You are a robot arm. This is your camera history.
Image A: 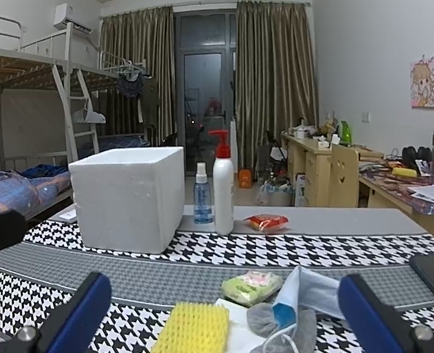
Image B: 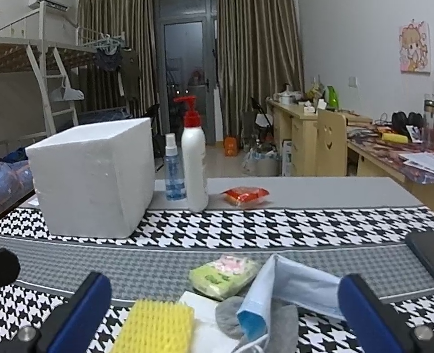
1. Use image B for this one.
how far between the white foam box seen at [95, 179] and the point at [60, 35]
approx. 408.7 cm
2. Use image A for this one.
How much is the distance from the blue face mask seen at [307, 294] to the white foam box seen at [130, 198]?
approx. 30.5 cm
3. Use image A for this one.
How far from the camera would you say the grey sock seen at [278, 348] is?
approx. 20.4 cm
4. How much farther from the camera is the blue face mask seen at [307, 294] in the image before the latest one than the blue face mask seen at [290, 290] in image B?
4.0 cm
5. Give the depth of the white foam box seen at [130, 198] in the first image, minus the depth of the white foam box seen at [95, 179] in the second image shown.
6.1 cm
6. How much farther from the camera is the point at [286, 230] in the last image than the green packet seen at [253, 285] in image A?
6.8 cm
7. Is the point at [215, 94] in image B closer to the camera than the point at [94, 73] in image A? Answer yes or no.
no
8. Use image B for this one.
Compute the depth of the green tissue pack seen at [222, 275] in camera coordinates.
approx. 30.1 cm
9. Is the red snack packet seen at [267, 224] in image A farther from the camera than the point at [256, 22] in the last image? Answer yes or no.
no
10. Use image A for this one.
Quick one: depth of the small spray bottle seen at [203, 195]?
approx. 58.1 cm
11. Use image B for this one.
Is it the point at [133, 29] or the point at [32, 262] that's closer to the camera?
the point at [32, 262]
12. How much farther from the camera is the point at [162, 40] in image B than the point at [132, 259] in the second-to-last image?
330.5 cm
